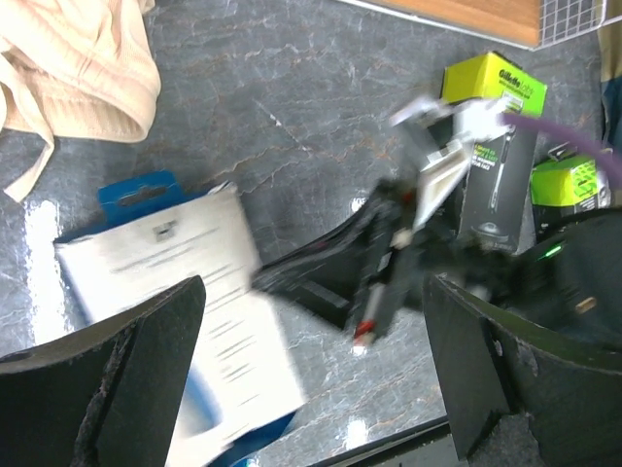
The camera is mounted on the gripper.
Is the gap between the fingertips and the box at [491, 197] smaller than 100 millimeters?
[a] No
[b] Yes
a

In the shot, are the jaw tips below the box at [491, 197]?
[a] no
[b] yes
b

